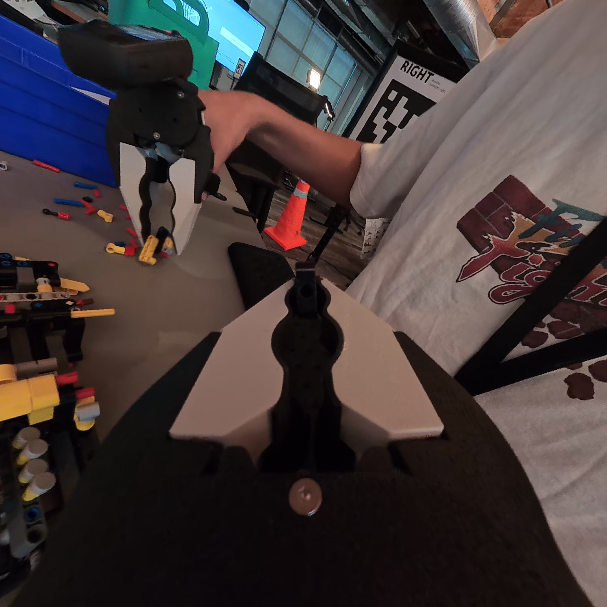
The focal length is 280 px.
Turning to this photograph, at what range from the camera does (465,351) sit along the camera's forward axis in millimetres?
222

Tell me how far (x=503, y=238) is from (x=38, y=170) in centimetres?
50.7

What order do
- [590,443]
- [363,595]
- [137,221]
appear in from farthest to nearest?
[137,221] → [590,443] → [363,595]

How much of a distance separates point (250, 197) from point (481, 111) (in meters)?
1.001

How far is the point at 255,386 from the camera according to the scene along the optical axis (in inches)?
2.98

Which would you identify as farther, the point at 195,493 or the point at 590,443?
the point at 590,443

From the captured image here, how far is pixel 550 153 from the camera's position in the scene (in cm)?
20.6

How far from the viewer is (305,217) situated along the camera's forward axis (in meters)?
3.416

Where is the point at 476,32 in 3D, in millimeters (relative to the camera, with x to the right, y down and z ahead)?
(2033, -3196, 3206)

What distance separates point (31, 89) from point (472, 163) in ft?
1.506

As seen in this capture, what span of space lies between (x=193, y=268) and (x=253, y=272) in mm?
75

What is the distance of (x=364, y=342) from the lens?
0.090 m

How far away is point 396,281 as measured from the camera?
283mm

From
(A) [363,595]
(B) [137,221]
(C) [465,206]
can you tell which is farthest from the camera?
(B) [137,221]

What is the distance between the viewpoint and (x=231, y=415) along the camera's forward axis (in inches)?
2.68

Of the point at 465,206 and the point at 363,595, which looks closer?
the point at 363,595

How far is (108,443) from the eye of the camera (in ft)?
0.206

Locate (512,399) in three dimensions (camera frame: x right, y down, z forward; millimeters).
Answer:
(146, 67, 189)

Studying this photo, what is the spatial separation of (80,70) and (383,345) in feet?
0.825

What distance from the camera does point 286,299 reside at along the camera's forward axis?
11.4cm

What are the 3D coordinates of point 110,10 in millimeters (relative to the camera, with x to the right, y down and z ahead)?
(-705, -1073, 1035)

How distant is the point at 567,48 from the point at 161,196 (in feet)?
1.630

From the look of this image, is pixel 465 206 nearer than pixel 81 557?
No
